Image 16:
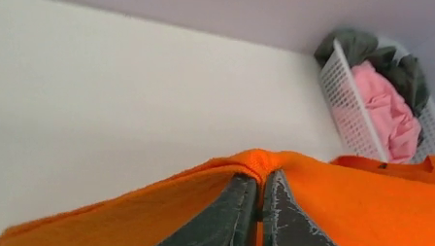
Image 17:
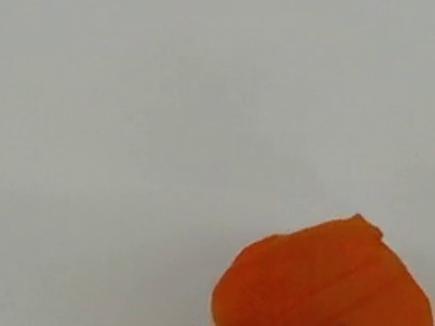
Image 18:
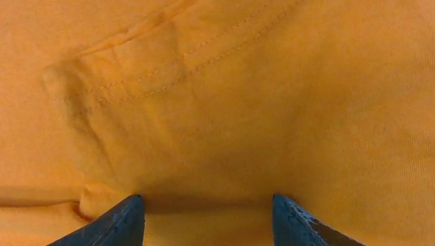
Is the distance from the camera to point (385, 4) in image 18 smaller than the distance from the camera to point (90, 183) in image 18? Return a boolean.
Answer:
True
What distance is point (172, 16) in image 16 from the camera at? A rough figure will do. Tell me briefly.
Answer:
Maybe 708 mm.
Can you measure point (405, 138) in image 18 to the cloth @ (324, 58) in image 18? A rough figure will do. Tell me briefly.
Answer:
40 mm
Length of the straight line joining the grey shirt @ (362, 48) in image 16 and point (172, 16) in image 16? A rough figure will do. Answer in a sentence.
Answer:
The distance is about 389 mm.
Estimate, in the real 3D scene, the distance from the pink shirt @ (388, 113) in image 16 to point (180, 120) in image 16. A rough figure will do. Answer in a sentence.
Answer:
The distance is about 408 mm.
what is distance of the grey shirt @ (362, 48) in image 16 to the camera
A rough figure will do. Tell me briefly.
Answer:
About 821 mm from the camera.
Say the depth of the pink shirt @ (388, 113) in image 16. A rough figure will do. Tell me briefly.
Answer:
Maybe 780 mm.
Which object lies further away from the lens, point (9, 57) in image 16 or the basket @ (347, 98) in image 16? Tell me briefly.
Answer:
Farther: the basket @ (347, 98) in image 16
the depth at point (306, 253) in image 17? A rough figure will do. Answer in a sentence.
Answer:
It's 153 mm away.
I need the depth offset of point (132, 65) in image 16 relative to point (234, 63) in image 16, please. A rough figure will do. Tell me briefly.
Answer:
Around -109 mm, I think.
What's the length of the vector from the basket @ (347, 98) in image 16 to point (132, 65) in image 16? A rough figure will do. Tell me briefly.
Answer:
Best guess: 394 mm.
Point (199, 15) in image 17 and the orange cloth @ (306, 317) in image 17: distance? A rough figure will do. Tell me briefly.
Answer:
Roughly 138 mm in a straight line.
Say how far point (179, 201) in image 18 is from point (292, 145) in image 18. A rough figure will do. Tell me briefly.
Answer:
About 50 mm, straight-line.
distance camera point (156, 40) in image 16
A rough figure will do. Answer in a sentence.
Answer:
I'd say 700 mm.
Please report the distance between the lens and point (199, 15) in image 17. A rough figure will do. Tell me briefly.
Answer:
Looks like 254 mm.
